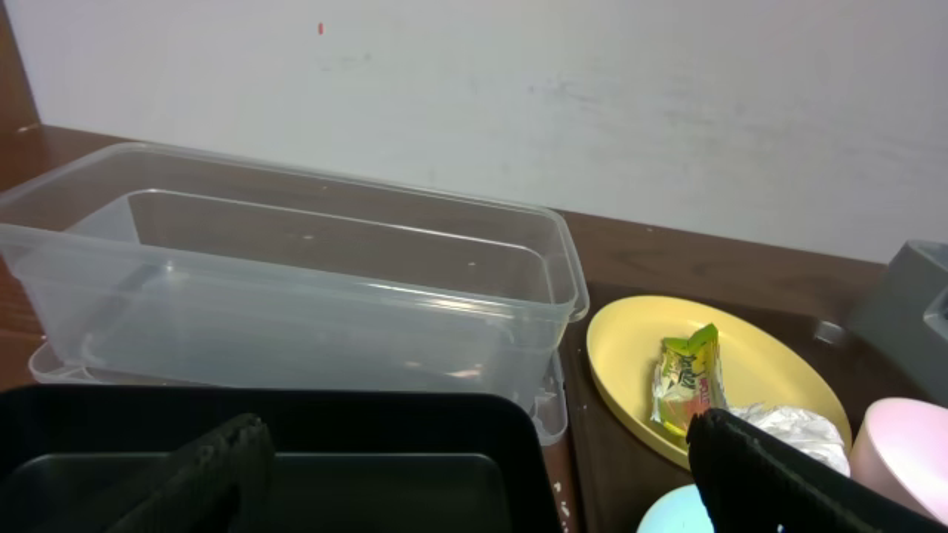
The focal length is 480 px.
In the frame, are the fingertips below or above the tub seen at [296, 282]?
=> Below
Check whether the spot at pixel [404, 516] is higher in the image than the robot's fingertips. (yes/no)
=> No
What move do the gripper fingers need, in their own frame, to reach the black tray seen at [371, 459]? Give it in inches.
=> 2.3 inches left, 5.6 inches down, 4.9 inches forward
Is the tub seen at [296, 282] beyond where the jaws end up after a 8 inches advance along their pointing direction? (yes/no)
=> No
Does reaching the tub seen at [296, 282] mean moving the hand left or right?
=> Left
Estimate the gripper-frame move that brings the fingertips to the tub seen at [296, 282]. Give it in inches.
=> 3.5 inches left, 1.6 inches down, 5.6 inches forward
